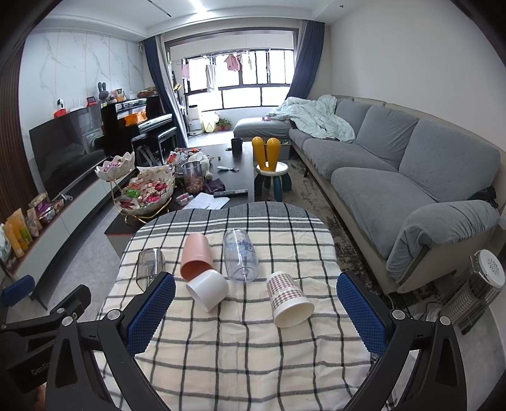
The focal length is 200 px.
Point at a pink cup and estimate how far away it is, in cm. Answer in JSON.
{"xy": [195, 259], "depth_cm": 37.0}
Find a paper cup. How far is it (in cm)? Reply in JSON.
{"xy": [292, 307], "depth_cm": 28.5}
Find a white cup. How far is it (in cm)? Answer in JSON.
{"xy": [208, 289], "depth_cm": 33.0}
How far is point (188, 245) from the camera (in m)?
0.42
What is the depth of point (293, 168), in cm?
214.6
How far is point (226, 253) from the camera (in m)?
0.41
